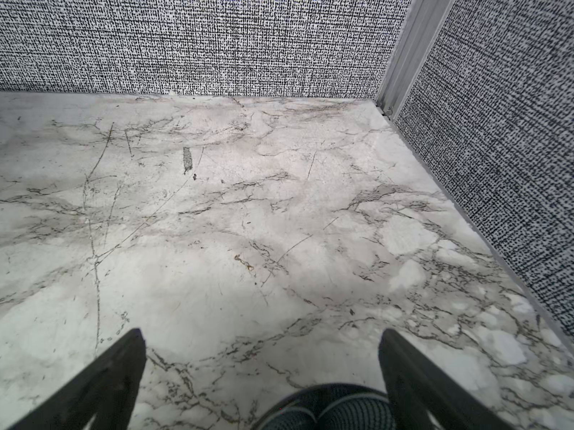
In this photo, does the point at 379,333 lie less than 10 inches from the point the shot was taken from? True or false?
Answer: true
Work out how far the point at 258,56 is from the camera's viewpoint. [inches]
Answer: It's roughly 15 inches from the lens.
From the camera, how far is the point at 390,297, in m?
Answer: I'd say 0.20 metres.
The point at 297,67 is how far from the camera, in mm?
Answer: Depth: 402 millimetres.
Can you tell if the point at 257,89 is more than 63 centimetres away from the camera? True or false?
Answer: false
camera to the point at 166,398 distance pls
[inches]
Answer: Around 5 inches.
